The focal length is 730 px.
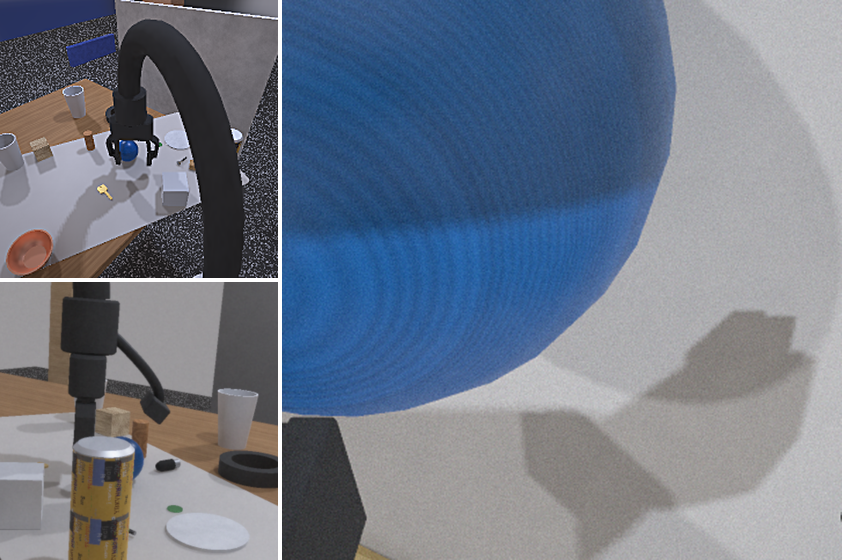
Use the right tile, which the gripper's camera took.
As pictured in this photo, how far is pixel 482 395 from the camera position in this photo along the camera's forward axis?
153mm

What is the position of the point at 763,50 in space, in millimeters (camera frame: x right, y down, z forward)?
(30, -34, 107)

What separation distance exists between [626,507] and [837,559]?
0.057 m

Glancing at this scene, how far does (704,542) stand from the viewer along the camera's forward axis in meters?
0.181

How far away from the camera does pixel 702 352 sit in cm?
14.3

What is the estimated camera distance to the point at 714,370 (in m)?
0.146

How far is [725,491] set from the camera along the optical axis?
0.169 m

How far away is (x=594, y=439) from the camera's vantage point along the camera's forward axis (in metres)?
0.160

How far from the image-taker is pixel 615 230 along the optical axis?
64mm

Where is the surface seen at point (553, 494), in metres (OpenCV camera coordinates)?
(-0.002, 0.050, 0.172)

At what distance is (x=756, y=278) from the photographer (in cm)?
13.2

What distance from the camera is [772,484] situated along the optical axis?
0.546 ft

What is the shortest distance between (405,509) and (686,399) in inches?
2.93

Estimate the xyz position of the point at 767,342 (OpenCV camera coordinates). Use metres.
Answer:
(0.040, 0.012, 0.141)
